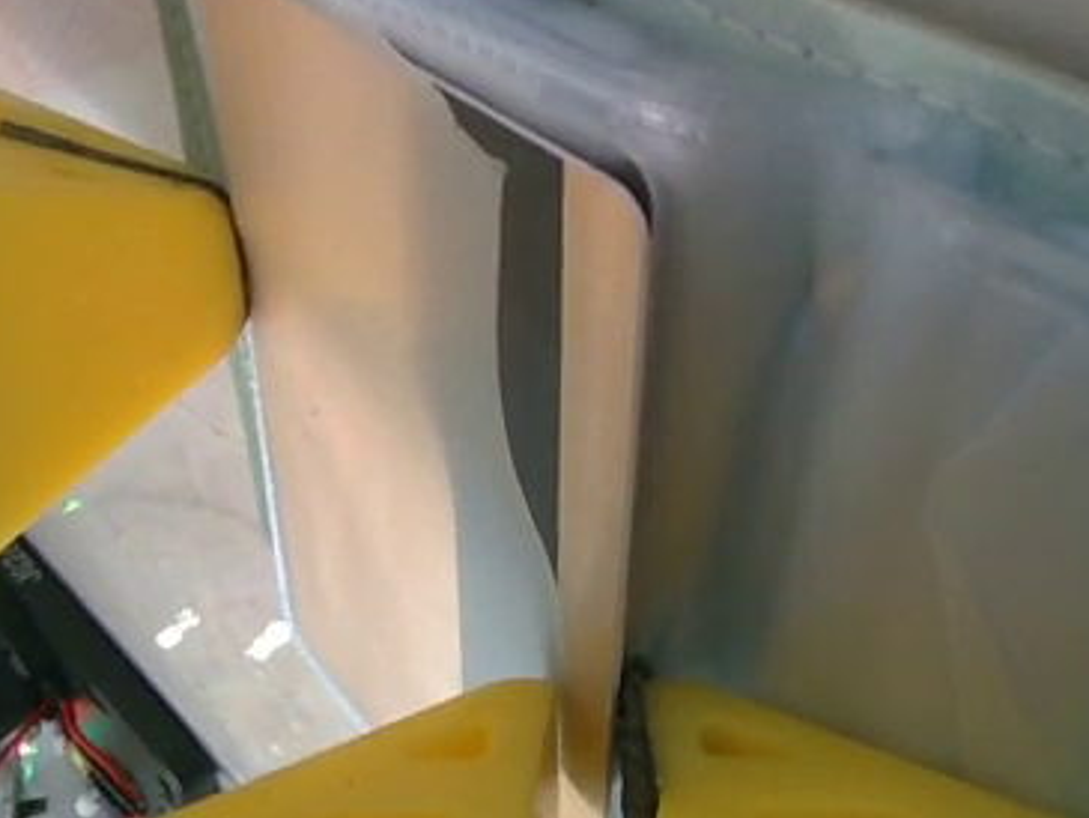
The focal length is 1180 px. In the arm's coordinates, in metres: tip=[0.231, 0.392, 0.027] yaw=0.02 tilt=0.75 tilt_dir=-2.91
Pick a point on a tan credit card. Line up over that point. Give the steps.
Tan credit card: pixel (601, 473)
Spot straight below the gripper: (592, 739)
Offset right in the picture ≈ -0.001 m
Offset up in the picture ≈ 0.026 m
Picture right, in the arm's axes = (cos(yaw), sin(yaw)) = (cos(0.02), sin(0.02)) = (1.000, 0.020)
Picture up, in the arm's axes = (-sin(yaw), cos(yaw)) = (-0.020, 1.000)
Move = offset right × picture right + offset up × picture up = -0.001 × (1.000, 0.020) + 0.026 × (-0.020, 1.000) = (-0.002, 0.026) m
New position = tip + move = (0.231, 0.392) + (-0.002, 0.026) = (0.229, 0.418) m
Distance to move = √((-0.002)² + 0.026²) = 0.026 m
Lined up already (within 0.02 m)? 0.026 ≥ 0.02, so no
